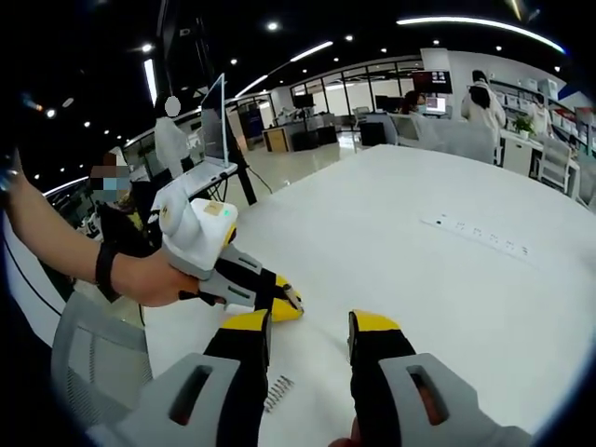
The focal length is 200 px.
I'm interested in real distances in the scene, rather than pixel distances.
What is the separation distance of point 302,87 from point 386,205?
20.995 ft

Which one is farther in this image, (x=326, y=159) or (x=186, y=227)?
(x=326, y=159)

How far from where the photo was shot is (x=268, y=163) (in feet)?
14.031

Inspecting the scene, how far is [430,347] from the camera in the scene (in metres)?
0.166

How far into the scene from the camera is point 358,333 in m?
0.081

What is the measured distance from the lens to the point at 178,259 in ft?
0.518

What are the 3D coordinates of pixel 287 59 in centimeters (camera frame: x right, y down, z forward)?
(-49.0, -431.9, 366.5)

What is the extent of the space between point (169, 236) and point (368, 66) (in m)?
6.753

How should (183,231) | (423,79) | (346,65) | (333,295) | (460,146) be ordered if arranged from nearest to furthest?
(183,231)
(333,295)
(460,146)
(423,79)
(346,65)

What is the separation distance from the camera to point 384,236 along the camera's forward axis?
0.356 metres

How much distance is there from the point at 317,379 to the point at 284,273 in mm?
189

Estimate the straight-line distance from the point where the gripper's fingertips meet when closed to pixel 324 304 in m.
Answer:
0.146

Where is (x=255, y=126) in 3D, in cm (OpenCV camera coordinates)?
(-151.4, -302.8, 519.6)

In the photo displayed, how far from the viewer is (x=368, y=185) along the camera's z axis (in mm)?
553

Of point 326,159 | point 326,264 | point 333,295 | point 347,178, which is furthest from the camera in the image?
point 326,159

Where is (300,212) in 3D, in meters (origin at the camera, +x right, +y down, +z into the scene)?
(-0.015, -0.038, 0.497)

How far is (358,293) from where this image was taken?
0.265 m

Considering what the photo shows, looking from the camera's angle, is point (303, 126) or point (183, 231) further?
point (303, 126)

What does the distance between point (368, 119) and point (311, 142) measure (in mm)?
1560

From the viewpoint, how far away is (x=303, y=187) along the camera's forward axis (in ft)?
2.093

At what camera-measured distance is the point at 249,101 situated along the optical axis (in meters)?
4.967

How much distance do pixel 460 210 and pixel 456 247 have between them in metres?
0.140

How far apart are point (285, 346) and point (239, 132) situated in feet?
19.909

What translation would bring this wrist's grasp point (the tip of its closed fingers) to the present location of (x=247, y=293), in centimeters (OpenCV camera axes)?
(-7.1, 1.3, 8.2)

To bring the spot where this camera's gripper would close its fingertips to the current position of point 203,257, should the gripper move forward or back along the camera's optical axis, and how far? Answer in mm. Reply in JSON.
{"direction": "forward", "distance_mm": 37}

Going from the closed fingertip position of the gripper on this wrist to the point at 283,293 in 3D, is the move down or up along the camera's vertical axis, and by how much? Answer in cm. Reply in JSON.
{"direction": "down", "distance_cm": 2.1}

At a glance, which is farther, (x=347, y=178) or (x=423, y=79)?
(x=423, y=79)
